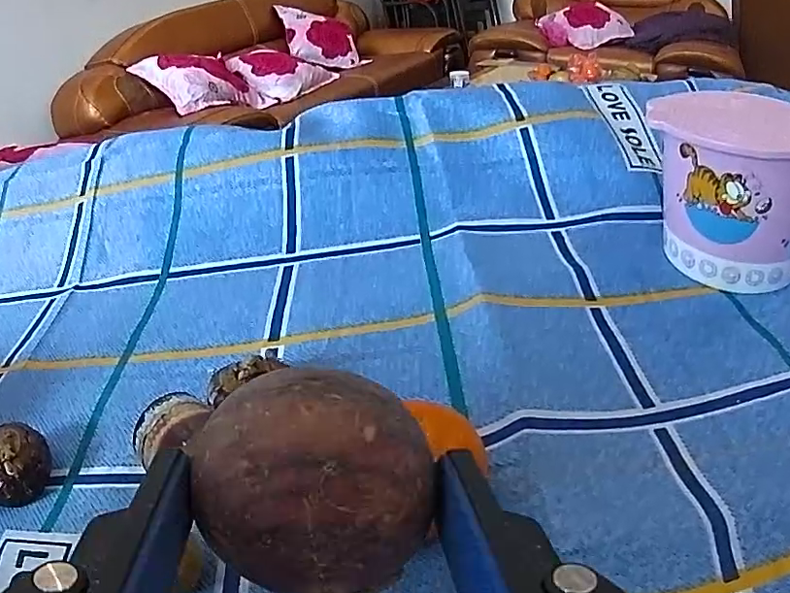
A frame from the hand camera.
> Measuring sideways from the pink cartoon bucket near (x=741, y=157), which edge of the frame, left or right, could a ruler reach in the shortest distance?
right
> Is the blue checked cloth near (x=769, y=411) closer to the image's left edge than to its right edge?
no
